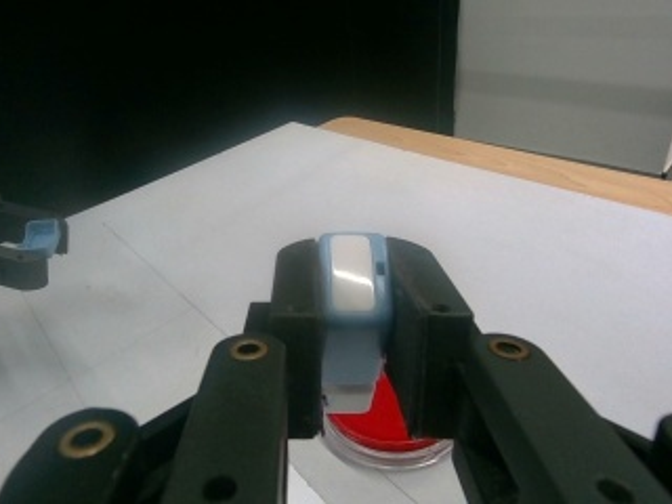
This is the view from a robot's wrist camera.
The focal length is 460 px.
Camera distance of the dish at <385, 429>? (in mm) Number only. 218
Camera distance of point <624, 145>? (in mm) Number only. 1503
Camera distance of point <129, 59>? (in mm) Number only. 652
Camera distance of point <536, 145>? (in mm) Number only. 1652
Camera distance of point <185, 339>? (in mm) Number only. 302
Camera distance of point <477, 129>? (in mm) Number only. 1743
